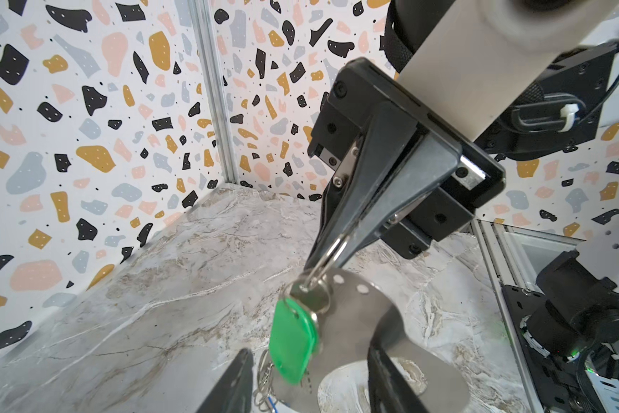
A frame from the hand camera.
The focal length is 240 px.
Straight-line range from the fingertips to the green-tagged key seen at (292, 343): 12 millimetres.
